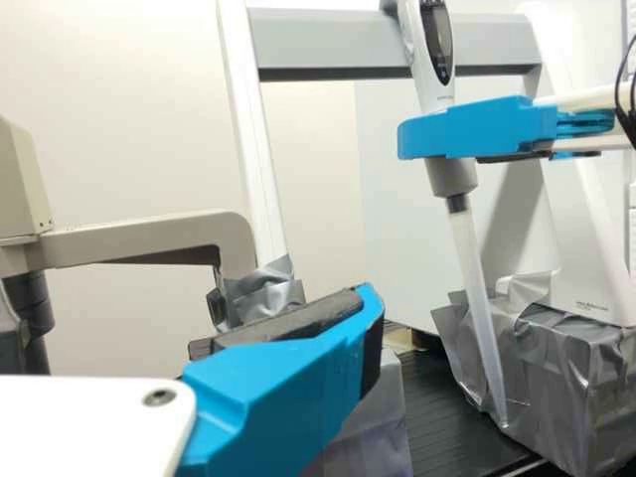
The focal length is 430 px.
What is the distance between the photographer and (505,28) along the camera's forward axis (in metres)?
0.372

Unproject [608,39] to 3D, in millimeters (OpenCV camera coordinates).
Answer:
(245, -169, 369)

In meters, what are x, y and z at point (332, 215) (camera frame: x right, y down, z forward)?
(0.030, -0.050, 0.905)

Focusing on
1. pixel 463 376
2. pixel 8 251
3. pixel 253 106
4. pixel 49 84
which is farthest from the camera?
pixel 49 84

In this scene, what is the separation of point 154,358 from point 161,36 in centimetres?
58.7

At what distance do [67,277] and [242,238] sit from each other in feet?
2.123

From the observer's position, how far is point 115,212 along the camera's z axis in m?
0.770

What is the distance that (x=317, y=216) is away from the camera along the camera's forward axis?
0.895m

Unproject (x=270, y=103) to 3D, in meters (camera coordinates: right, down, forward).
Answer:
(-0.093, -0.266, 0.855)

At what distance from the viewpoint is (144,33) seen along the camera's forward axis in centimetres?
76.7

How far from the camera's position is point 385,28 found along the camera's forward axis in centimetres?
34.0

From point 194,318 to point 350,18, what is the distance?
655 mm

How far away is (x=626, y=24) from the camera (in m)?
0.360

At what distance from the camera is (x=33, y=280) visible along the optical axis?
0.775 feet

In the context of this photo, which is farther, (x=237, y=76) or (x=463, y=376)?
(x=463, y=376)

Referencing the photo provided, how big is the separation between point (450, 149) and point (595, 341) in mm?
185

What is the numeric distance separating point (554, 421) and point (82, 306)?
74.5cm

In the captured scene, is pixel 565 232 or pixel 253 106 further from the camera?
pixel 565 232

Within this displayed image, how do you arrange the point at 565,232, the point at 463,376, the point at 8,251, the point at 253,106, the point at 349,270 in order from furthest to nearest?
the point at 349,270, the point at 463,376, the point at 565,232, the point at 253,106, the point at 8,251

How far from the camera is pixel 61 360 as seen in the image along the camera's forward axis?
0.775 meters

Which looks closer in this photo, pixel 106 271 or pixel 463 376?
pixel 463 376

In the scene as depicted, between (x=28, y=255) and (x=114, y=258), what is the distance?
4.0cm

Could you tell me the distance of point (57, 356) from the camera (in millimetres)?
773
